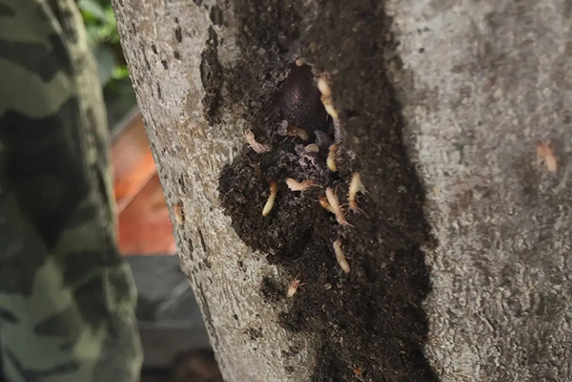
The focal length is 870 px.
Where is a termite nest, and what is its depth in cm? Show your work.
Location: (294, 171)
Edges: (280, 257), (309, 66)
Size in the image = √((309 - 280)² + (257 - 66)²) = 193 px
Actual size ≈ 3.9 cm
Depth = focal length × actual size / size in the image = 870 × 3.9 / 193 = 17.6 cm
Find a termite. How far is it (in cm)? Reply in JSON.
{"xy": [355, 191], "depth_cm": 17.0}
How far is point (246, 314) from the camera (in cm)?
19.0
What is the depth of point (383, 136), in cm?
16.5
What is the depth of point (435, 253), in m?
0.17
